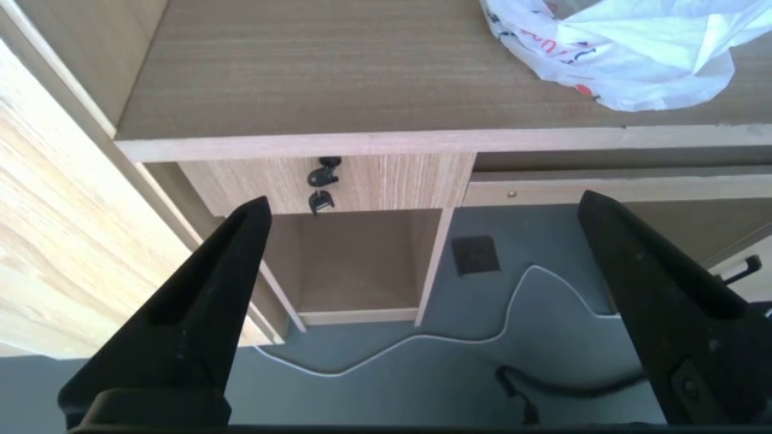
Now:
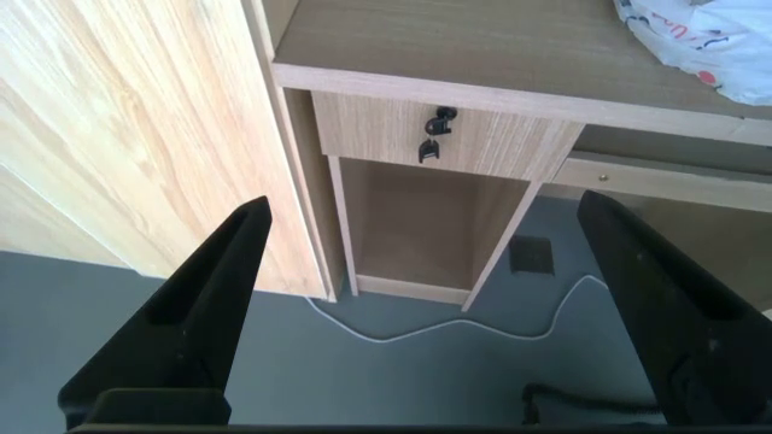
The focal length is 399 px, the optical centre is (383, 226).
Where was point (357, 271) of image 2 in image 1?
[298, 311]
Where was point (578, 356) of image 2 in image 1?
[534, 350]
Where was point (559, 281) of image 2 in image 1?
[506, 276]
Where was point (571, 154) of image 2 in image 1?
[472, 178]
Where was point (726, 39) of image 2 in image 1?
[594, 50]
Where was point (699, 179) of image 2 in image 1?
[603, 181]
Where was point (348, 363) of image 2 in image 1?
[304, 406]
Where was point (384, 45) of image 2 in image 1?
[244, 99]
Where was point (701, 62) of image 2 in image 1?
[575, 75]
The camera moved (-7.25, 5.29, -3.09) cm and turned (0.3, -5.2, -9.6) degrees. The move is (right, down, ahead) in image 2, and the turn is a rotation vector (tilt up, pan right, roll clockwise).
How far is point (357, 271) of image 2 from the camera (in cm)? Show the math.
In image 1: (298, 311)
Lens distortion: small
Without the rotation = (298, 311) rotated by (-0.3, 5.2, 9.6) degrees = (322, 300)
Disparity in x = 322 − 357 = -35 px
Pixels from centre = 322 − 383 = -61 px
Depth = (focal length × move right − pixels from centre × move ahead) / disparity = (399 × (-7.25) − (-61) × (-3.09)) / (-35) = (-2892.75 − 188.49) / (-35) = -3081.24 / (-35) = 88.0 cm
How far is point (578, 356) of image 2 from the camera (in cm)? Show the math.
In image 1: (534, 350)
Lens distortion: small
Without the rotation = (534, 350) rotated by (-0.3, 5.2, 9.6) degrees = (553, 384)
Disparity in y = 384 − 356 = 28 px
Pixels from centre = 384 − 226 = 158 px
Depth = (focal length × move down − pixels from centre × move ahead) / disparity = (399 × 5.29 − 158 × (-3.09)) / 28 = (2110.71 − (-488.22)) / 28 = 2598.93 / 28 = 92.8 cm
